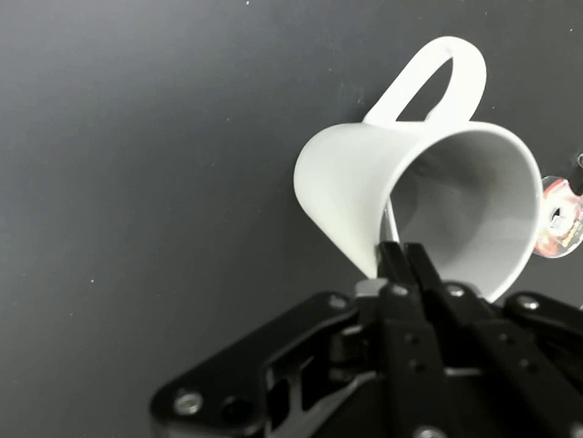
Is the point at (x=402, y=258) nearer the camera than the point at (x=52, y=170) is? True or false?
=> True.
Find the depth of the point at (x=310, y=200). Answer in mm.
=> 257
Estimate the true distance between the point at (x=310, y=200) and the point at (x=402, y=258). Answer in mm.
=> 113
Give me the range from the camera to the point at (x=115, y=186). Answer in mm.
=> 260
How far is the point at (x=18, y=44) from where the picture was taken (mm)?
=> 231
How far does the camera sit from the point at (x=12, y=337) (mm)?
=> 266
